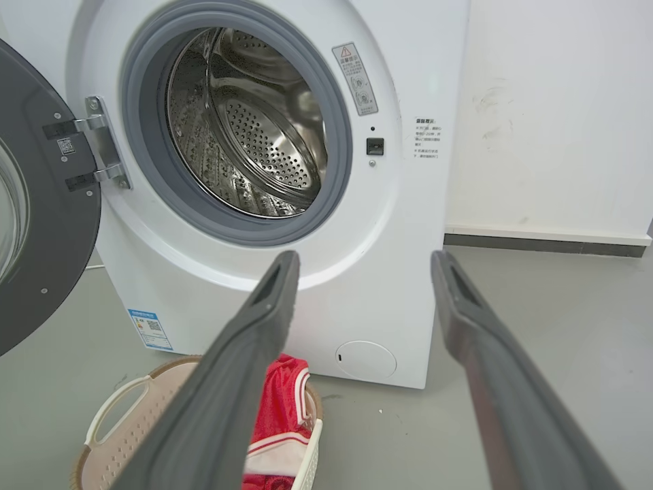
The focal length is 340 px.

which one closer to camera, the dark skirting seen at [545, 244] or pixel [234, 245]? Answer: pixel [234, 245]
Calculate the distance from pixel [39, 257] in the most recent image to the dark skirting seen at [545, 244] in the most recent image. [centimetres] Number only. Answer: 119.7
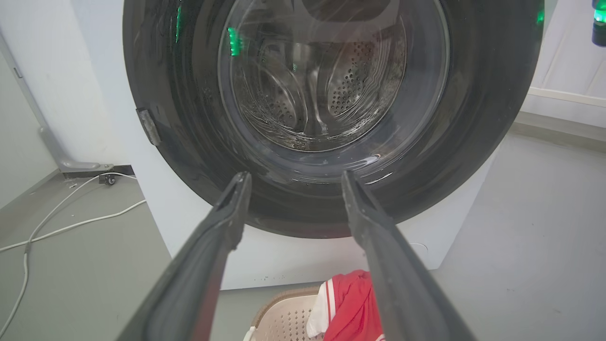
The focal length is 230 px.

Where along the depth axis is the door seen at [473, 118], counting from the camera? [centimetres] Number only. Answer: 31.6
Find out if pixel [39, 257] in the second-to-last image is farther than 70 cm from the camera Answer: nope
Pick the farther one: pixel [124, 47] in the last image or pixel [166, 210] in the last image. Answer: pixel [166, 210] in the last image
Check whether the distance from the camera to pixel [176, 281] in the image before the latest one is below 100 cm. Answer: yep
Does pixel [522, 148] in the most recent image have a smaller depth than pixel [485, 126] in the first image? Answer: nope
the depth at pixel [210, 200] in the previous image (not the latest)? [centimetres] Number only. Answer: 62.2
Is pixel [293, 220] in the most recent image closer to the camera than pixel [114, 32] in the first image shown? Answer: yep
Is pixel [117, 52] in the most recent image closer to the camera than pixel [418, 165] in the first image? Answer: yep
